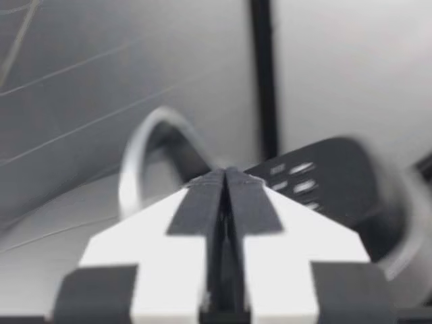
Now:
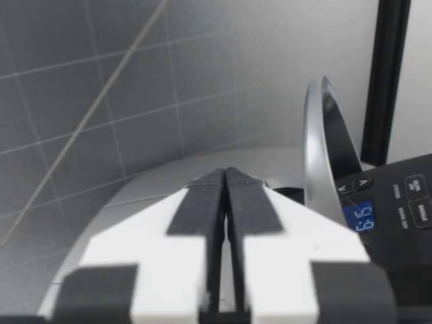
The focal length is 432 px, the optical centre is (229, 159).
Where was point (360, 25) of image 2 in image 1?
[226, 30]
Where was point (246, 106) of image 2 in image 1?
[130, 127]
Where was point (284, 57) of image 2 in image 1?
[156, 73]
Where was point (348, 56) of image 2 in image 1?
[222, 60]
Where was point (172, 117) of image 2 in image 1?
[54, 153]
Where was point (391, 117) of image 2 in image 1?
[276, 108]
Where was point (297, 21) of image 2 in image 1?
[161, 38]
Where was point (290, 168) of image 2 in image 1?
[171, 182]
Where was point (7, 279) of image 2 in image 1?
out of view
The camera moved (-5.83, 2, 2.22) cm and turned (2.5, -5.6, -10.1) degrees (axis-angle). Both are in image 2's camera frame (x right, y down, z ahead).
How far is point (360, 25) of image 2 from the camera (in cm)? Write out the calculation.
Same point in image 1: (226, 30)
Lens distortion: small
With the camera's turn undone = (226, 30) rotated by (-2.5, 5.6, 10.1) degrees = (289, 55)
Disparity in x = 289 - 360 = -71 px
Pixels from centre = 289 - 229 = 60 px
Depth = (focal length * move right - pixels from centre * move ahead) / disparity = (432 * (-5.83) - 60 * 2.22) / (-71) = (-2518.56 - 133.2) / (-71) = -2651.76 / (-71) = 37.3 cm
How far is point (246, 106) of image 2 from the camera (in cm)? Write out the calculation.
Same point in image 1: (130, 127)
Lens distortion: small
With the camera's turn undone = (130, 127) rotated by (-2.5, 5.6, 10.1) degrees = (179, 133)
Disparity in x = 179 - 246 = -67 px
Pixels from centre = 179 - 229 = -50 px
Depth = (focal length * move right - pixels from centre * move ahead) / disparity = (432 * (-5.83) - (-50) * 2.22) / (-67) = (-2518.56 - (-111)) / (-67) = -2407.56 / (-67) = 35.9 cm
